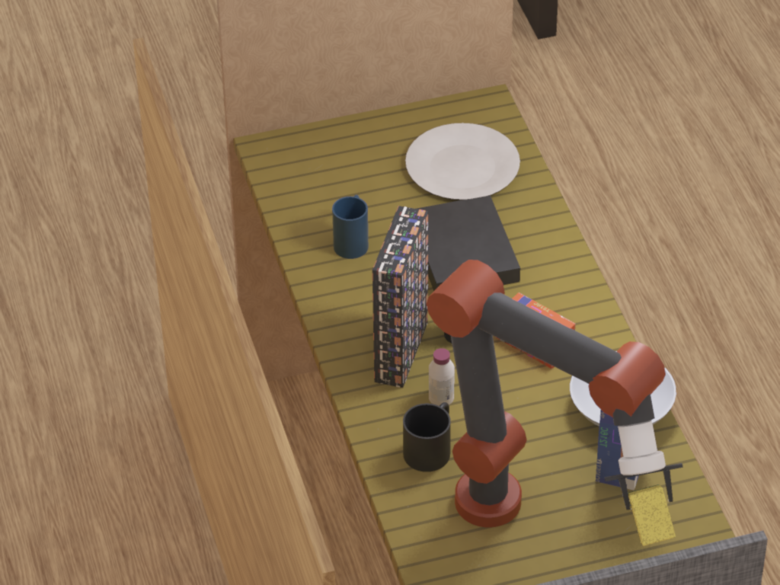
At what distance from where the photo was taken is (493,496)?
456.0 cm

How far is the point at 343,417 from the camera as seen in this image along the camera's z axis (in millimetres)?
4773

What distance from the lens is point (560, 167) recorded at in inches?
250.15

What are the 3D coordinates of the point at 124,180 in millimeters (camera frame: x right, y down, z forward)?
(-645, -273, 6337)

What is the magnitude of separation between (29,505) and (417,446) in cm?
128.0

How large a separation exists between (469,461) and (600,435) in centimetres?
24.7

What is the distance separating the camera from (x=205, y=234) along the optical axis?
15.441 ft

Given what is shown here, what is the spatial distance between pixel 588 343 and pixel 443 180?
3.285 ft

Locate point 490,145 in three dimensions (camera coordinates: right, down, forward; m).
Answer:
(0.203, -0.299, 5.291)

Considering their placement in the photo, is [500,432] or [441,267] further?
[441,267]

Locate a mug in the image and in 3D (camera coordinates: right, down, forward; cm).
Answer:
(350,227), at (-7.5, -12.5, 501.2)

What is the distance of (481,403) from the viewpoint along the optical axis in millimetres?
4409

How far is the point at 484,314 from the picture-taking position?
168.46 inches

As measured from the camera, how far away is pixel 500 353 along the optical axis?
192.39 inches

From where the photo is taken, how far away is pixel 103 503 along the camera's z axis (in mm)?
5602

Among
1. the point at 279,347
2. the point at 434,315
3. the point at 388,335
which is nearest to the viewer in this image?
the point at 434,315

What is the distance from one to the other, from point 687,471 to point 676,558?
1.006 feet

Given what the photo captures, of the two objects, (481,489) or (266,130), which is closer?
(481,489)
